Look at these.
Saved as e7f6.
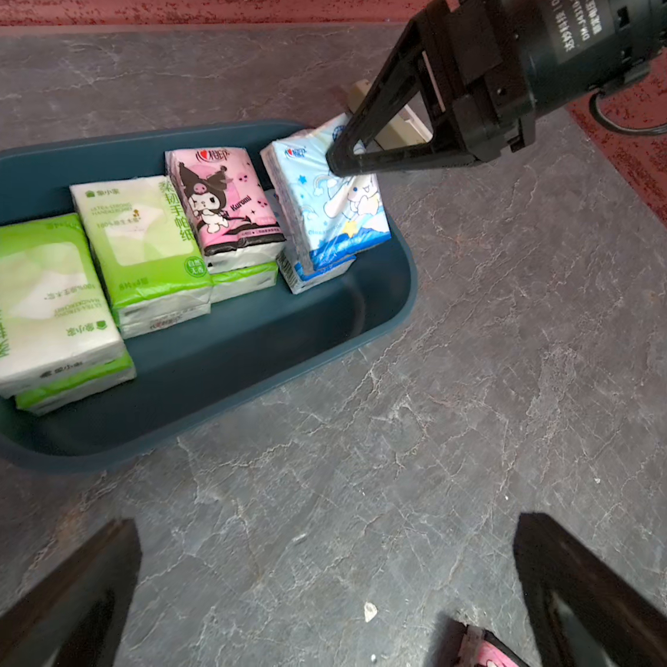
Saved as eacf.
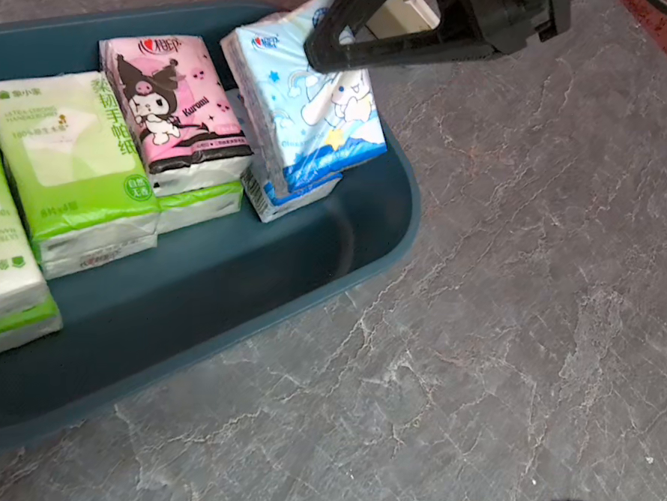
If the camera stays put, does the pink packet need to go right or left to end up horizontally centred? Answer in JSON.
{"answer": "right"}
